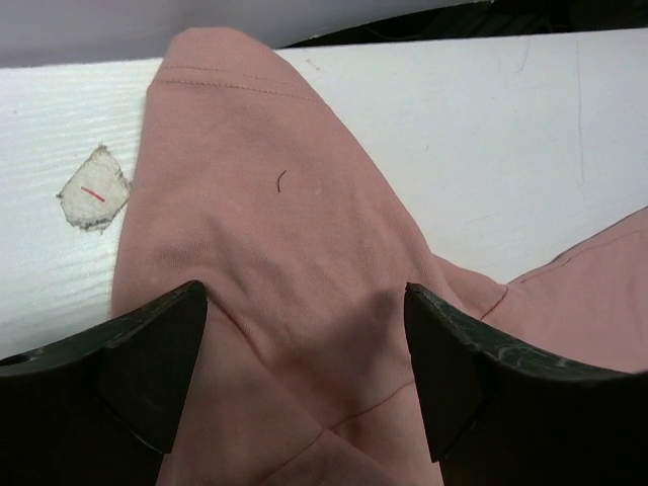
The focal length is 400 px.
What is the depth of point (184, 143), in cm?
15.4
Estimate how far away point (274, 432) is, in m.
0.15
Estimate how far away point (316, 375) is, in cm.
15.7
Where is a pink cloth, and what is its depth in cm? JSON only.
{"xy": [305, 257], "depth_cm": 16.0}
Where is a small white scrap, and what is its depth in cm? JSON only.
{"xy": [93, 196], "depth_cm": 14.6}
